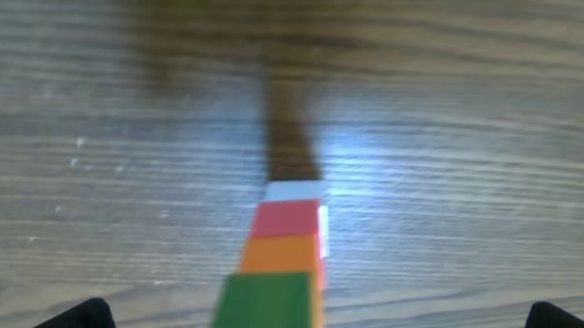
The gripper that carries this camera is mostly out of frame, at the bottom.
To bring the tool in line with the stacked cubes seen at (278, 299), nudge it left.
